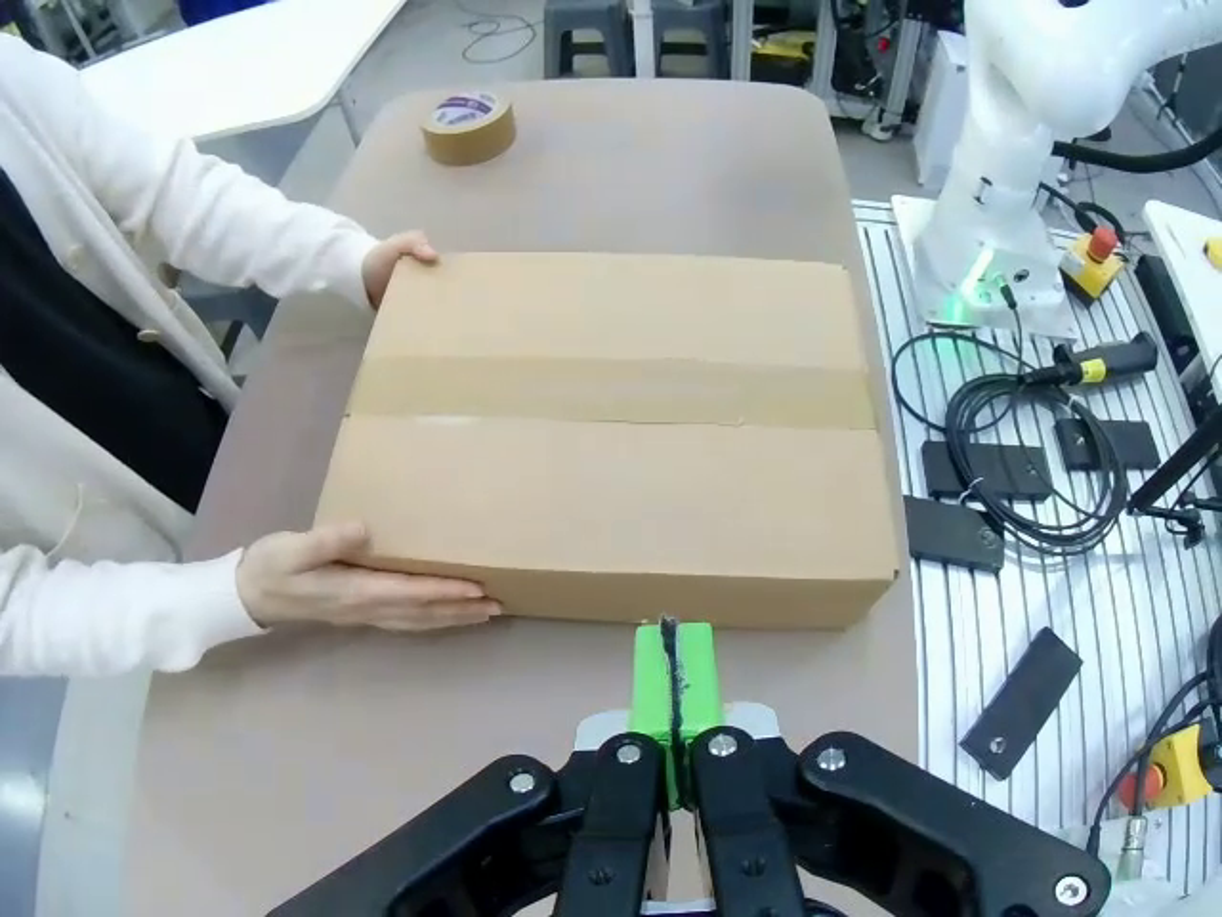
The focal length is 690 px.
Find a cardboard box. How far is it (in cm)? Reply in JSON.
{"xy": [604, 438], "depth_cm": 43.1}
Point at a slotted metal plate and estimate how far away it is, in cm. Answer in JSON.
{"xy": [1135, 606], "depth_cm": 59.2}
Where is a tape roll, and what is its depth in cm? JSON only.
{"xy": [468, 128], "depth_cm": 69.3}
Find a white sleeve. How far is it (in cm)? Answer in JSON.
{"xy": [73, 619], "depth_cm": 35.9}
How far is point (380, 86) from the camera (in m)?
2.422
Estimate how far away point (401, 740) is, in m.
0.444
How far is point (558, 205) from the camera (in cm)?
68.4
